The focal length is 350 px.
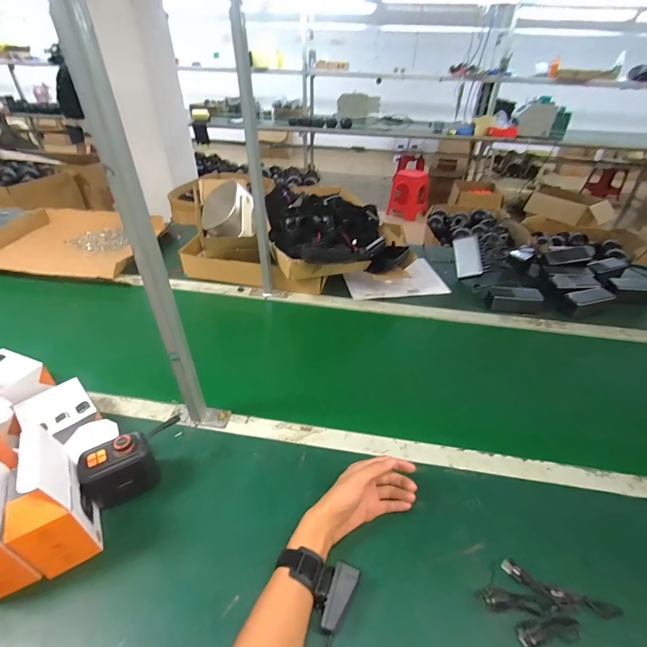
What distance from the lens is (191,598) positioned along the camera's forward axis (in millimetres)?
459

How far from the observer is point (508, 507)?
53.4 cm

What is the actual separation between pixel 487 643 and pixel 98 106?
730 millimetres

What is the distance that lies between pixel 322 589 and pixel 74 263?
3.723ft

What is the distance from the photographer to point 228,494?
1.822 feet

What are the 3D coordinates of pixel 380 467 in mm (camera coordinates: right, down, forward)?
(79, 202, 492)

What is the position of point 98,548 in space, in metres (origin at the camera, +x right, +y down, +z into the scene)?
(-0.296, 0.296, 0.461)

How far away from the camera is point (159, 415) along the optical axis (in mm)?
646

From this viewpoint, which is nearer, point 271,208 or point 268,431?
point 268,431

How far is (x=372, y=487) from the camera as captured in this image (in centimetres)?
52.0

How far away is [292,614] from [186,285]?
2.717ft

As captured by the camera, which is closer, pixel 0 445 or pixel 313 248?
pixel 0 445

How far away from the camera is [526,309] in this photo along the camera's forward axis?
90.6cm

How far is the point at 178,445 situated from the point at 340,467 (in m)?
0.278

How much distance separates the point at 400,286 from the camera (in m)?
1.056

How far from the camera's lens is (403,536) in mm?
493

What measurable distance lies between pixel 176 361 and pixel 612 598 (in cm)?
66.5

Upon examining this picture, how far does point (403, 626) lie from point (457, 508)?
0.171m

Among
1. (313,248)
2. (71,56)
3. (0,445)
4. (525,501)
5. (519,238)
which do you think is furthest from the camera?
(519,238)

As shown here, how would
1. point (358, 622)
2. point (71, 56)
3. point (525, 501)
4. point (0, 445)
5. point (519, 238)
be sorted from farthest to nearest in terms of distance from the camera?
1. point (519, 238)
2. point (525, 501)
3. point (0, 445)
4. point (358, 622)
5. point (71, 56)

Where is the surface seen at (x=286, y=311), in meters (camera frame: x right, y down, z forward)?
(-0.103, -0.035, 0.976)

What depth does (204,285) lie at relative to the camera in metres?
1.009
